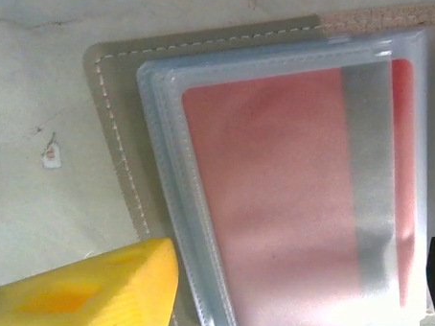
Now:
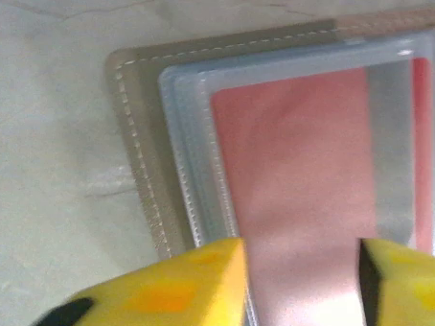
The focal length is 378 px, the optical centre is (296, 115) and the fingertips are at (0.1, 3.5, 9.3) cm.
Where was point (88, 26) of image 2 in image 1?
[173, 7]
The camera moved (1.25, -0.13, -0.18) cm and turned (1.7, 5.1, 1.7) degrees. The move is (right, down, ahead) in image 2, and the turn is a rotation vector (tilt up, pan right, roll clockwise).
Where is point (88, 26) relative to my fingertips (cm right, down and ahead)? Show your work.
Same point in image 1: (173, 7)
Lens distortion: small
With the camera's turn undone = (173, 7) rotated by (-1.7, -5.1, -1.7) degrees = (133, 20)
Parallax in x = 133 - 88 = 45 px
Pixels from centre = 133 - 296 = -163 px
Depth = (focal length * move right - pixels from centre * move ahead) / parallax = (378 * 1.25 - (-163) * (-0.18)) / 45 = (472.5 - 29.34) / 45 = 443.16 / 45 = 9.8 cm
Right of the camera = (x - centre x) * depth / focal length = (88 - 296) * 9.8 / 378 = -5.4 cm
Down from the camera = (y - centre y) * depth / focal length = (26 - 115) * 9.8 / 378 = -2.3 cm
Offset = (right, down, depth) - fingertips = (-5.4, -2.3, 9.8) - (0.1, 3.5, 9.3) = (-5.5, -5.8, 0.5) cm
Between the fingers? no
